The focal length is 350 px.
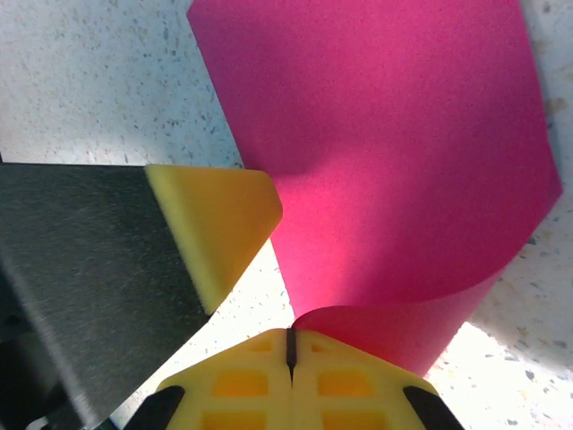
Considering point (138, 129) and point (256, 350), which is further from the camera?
point (138, 129)

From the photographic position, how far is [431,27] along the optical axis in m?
0.083

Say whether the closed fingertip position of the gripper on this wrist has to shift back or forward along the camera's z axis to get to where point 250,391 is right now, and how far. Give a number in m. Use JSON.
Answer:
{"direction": "back", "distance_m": 0.023}

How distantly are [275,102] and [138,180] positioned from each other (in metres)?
0.064

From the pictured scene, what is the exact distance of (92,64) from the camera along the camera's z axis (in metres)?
0.214

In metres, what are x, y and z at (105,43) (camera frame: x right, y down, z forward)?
(-0.104, -0.099, 0.197)

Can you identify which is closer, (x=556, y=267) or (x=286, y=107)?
(x=556, y=267)

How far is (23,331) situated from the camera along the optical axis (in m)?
0.073

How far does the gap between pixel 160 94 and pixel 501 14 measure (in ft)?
0.480

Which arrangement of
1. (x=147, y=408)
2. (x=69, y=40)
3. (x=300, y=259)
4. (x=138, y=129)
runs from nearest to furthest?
(x=147, y=408), (x=300, y=259), (x=138, y=129), (x=69, y=40)

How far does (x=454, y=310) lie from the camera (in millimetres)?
95

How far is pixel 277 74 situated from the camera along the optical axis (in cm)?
11.7

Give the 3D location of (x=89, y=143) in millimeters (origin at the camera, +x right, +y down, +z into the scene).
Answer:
(-141, -53, 249)

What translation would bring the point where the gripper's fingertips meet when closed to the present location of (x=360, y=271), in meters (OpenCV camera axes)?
(0.022, -0.017, 0.021)

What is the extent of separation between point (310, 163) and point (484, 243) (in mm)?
57

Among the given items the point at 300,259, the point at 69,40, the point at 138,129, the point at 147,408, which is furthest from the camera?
the point at 69,40

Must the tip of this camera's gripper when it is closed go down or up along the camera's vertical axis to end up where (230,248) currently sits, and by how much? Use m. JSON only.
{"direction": "up", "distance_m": 0.028}

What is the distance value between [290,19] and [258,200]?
6.0 centimetres

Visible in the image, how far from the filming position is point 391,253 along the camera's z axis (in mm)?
104

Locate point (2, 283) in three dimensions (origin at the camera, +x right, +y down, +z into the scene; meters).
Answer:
(-0.054, 0.012, 0.066)

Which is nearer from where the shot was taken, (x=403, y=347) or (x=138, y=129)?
(x=403, y=347)

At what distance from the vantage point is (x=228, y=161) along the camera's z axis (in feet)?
0.485

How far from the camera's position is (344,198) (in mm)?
111

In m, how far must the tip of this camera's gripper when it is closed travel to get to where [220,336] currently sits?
0.105

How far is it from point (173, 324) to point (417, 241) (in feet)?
0.220

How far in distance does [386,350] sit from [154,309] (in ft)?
0.229

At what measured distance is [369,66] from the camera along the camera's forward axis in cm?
9.5
